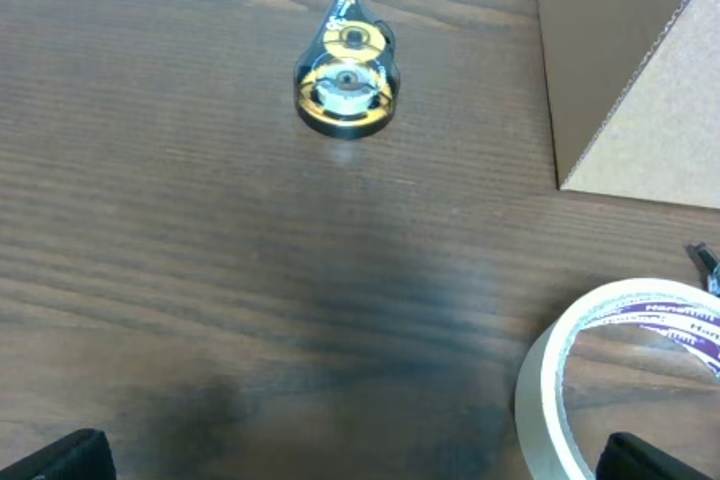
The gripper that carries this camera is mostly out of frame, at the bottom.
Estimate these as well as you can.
Forward distance along the gripper's pointing direction, fingertips to the tape roll seen at column 664, row 306?
=> Estimated 3.5 inches.
Side of the tape roll seen at column 664, row 306 with respect to the end effector: left or right?
=> Hmm, right.
